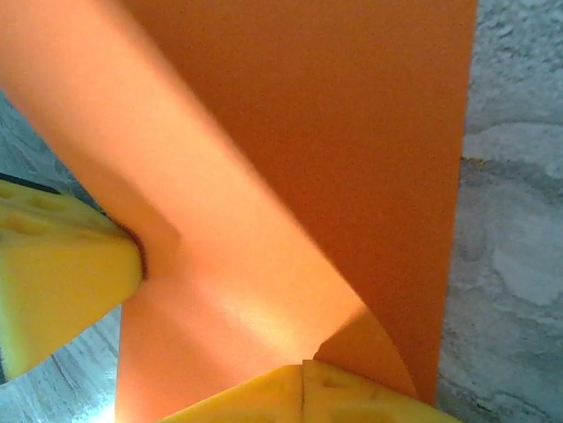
nearest to cam (the paper @ (309, 92)|the surface at (80, 277)): The paper @ (309, 92).
dist the surface at (211, 420) to the paper @ (309, 92): 6 cm.
the surface at (80, 277) to the surface at (361, 147) straight line: 8 cm.
the surface at (79, 304) depth value: 11 cm.
the surface at (211, 420) depth: 7 cm.
the surface at (481, 223) z-depth: 7 cm.
the surface at (399, 107) distance from the surface at (79, 304): 9 cm.
the surface at (361, 147) depth value: 7 cm.
